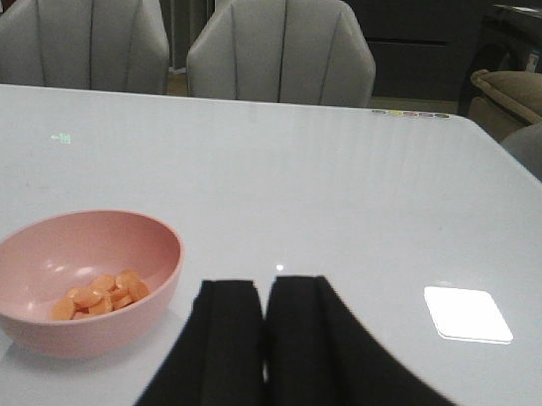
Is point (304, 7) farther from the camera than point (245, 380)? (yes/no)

Yes

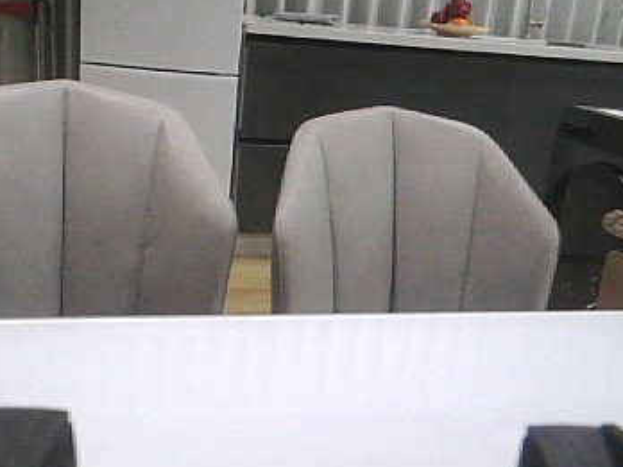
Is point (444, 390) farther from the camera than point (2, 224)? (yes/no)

No

